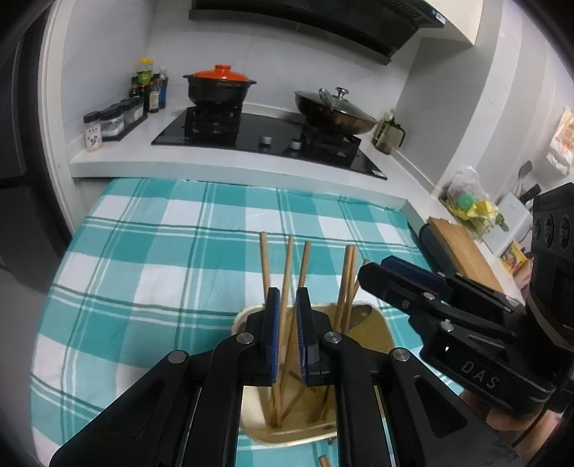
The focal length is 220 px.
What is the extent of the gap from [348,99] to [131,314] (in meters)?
1.15

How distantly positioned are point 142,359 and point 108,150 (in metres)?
0.54

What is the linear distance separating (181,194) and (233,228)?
0.510ft

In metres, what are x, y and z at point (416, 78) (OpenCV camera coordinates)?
(0.649, -0.783, 0.735)

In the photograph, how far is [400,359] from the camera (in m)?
0.07

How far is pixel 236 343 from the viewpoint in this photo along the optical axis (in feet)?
0.26

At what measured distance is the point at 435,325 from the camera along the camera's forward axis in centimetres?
7.6

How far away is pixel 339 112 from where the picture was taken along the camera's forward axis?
58.3 centimetres

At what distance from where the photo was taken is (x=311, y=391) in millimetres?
238

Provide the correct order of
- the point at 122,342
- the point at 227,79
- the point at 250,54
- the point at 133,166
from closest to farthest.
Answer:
1. the point at 122,342
2. the point at 133,166
3. the point at 227,79
4. the point at 250,54

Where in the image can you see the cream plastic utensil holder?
[373,334]

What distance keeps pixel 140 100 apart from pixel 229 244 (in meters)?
0.67

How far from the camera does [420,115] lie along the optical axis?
30.01 inches

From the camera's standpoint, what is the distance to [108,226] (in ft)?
1.11

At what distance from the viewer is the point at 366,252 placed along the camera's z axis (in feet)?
1.55

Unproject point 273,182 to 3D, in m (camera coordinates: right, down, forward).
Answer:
(-0.028, -0.136, 0.533)

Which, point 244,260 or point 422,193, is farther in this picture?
point 422,193

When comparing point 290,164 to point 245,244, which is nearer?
point 245,244
